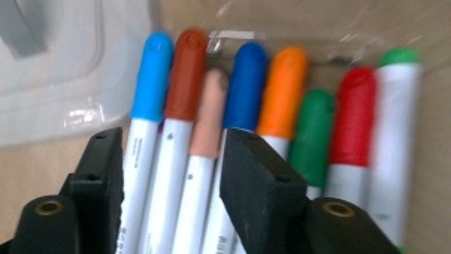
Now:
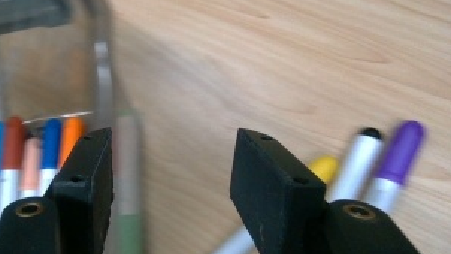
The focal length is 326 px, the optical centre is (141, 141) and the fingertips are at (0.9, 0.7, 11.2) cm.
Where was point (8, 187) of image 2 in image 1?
[173, 147]
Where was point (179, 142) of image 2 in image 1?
out of view
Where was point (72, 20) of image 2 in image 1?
out of view
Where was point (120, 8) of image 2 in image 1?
out of view
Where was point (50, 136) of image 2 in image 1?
[245, 75]
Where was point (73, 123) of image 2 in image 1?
[291, 58]
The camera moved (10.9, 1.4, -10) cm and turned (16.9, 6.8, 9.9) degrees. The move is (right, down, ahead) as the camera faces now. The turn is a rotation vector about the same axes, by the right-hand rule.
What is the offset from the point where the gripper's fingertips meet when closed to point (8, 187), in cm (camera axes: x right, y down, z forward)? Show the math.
Same point in image 1: (173, 147)
Lens distortion: small
Without the rotation = (173, 147) rotated by (-16.9, -6.8, -9.9) degrees = (144, 243)
Shift in x = 144 - 8 = 136 px
Pixels from centre = 144 - 141 = 3 px
Depth = (focal length · move right - pixels from centre · move ahead) / shift = (326 · 10.9 - 3 · (-10)) / 136 = (3553.4 - (-30)) / 136 = 3583.4 / 136 = 26.3 cm
Right of the camera = (x - centre x) · depth / focal length = (8 - 141) · 26.3 / 326 = -10.7 cm
Down from the camera = (y - centre y) · depth / focal length = (187 - 141) · 26.3 / 326 = 3.7 cm
Offset = (right, down, depth) - fingertips = (-10.7, 3.7, 26.3) - (0.9, 0.7, 11.2) = (-11.6, 3.0, 15.1) cm
If I closed now, would that point be between the fingertips? no
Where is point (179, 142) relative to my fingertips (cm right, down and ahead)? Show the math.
Same point in image 1: out of view, so can't triangulate
Estimated depth ≈ 26.6 cm
Right of the camera = (x - centre x) · depth / focal length = (179 - 141) · 26.6 / 326 = 3.1 cm
Down from the camera = (y - centre y) · depth / focal length = (142 - 141) · 26.6 / 326 = 0.1 cm
Offset = (right, down, depth) - fingertips = (3.1, 0.1, 26.6) - (0.9, 0.7, 11.2) = (2.2, -0.6, 15.4) cm
If I closed now, would that point be between the fingertips? no
